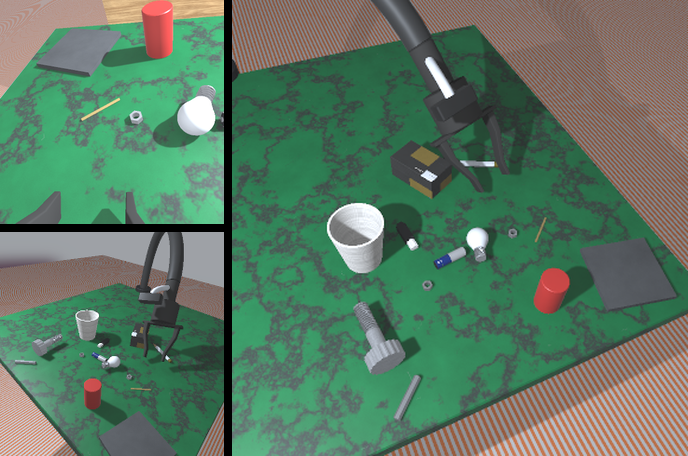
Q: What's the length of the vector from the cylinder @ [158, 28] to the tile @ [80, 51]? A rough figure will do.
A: 14 centimetres
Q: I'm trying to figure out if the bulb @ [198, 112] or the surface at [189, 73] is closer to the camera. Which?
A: the bulb @ [198, 112]
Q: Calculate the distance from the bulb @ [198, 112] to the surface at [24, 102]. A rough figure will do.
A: 23 centimetres
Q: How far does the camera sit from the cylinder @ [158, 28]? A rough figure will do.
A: 23 centimetres
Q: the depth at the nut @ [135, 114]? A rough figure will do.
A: 21 centimetres
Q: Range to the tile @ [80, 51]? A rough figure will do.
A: 31 centimetres
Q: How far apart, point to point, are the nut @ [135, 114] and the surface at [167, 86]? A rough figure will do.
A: 6 centimetres
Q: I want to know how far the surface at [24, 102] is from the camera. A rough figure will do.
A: 28 centimetres
